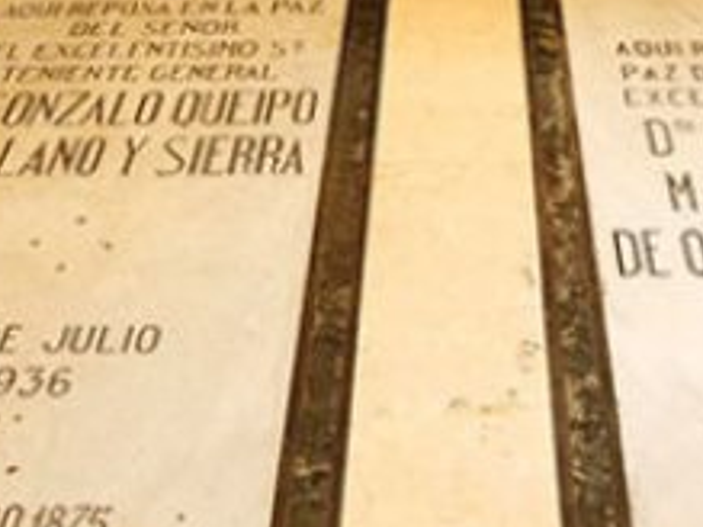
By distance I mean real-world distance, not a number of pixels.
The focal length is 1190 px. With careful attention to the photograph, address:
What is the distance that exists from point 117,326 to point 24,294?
0.21 m

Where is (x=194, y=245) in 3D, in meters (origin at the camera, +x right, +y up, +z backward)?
(-0.29, 0.04, -2.24)

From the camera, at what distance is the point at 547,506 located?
1.73 m

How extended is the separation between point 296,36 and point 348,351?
1.07m

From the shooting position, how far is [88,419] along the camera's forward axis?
1933 millimetres

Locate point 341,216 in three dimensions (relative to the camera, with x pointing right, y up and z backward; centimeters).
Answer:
(-2, 9, -227)

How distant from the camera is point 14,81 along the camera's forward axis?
273 centimetres

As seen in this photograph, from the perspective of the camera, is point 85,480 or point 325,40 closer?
point 85,480

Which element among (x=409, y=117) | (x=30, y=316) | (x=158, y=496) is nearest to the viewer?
(x=158, y=496)

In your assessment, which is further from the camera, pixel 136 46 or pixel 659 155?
pixel 136 46

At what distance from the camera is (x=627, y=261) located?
2.12 metres

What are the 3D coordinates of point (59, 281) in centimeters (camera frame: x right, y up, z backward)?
(-52, -3, -220)

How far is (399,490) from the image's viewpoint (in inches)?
70.0

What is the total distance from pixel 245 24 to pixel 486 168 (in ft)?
2.70

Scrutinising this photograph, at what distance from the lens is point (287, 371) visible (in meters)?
1.98

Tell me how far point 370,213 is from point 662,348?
0.63 m

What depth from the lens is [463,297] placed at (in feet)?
6.84

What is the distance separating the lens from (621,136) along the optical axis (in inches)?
95.3

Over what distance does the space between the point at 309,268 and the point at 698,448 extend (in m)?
0.76

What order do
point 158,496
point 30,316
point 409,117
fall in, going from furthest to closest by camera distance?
point 409,117, point 30,316, point 158,496

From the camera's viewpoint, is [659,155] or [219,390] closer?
[219,390]

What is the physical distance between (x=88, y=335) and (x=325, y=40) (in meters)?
1.03

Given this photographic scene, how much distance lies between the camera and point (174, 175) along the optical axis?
242 cm
